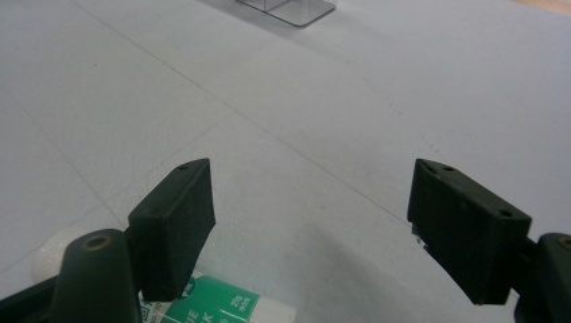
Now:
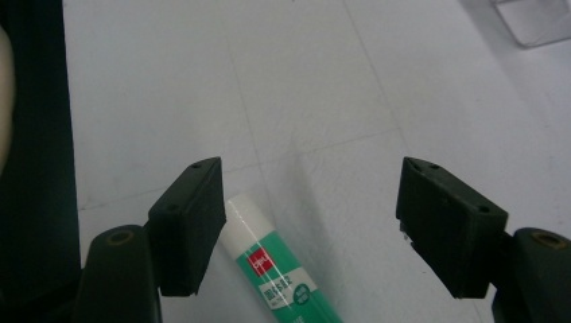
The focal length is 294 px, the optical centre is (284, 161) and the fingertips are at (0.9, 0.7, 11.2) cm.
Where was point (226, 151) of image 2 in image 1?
[59, 208]
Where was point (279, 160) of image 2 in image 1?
[126, 189]
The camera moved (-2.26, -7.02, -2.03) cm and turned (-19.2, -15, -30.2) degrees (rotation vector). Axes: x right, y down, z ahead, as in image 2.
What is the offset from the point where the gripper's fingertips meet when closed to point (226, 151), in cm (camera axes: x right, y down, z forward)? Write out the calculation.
Same point in image 1: (59, 208)
Lens distortion: small
With the camera's turn undone = (59, 208) rotated by (19.2, 15, 30.2) degrees = (181, 21)
Parallax in y = 21 - 151 = -130 px
Pixels from centre = 21 - 161 = -140 px
Depth = (focal length * move down - pixels from centre * move ahead) / parallax = (294 * (-7.02) - (-140) * (-2.03)) / (-130) = (-2063.88 - 284.2) / (-130) = -2348.08 / (-130) = 18.1 cm
Right of the camera = (x - centre x) * depth / focal length = (226 - 284) * 18.1 / 294 = -3.6 cm
Down from the camera = (y - centre y) * depth / focal length = (151 - 161) * 18.1 / 294 = -0.6 cm
Offset = (right, down, depth) - fingertips = (-3.6, -0.6, 18.1) - (0.9, 0.7, 11.2) = (-4.5, -1.3, 6.9) cm
Would closing now pinch that exact spot? no
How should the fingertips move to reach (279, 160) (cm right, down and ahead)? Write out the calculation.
Same point in image 1: (126, 189)
Lens distortion: small
With the camera's turn undone = (126, 189) rotated by (19.2, 15, 30.2) degrees = (238, 33)
Parallax in y = 33 - 160 = -127 px
Pixels from centre = 33 - 161 = -128 px
Depth = (focal length * move down - pixels from centre * move ahead) / parallax = (294 * (-7.02) - (-128) * (-2.03)) / (-127) = (-2063.88 - 259.84) / (-127) = -2323.72 / (-127) = 18.3 cm
Right of the camera = (x - centre x) * depth / focal length = (279 - 284) * 18.3 / 294 = -0.3 cm
Down from the camera = (y - centre y) * depth / focal length = (160 - 161) * 18.3 / 294 = -0.1 cm
Offset = (right, down, depth) - fingertips = (-0.3, -0.1, 18.3) - (0.9, 0.7, 11.2) = (-1.2, -0.8, 7.1) cm
Would closing now pinch that exact spot? no
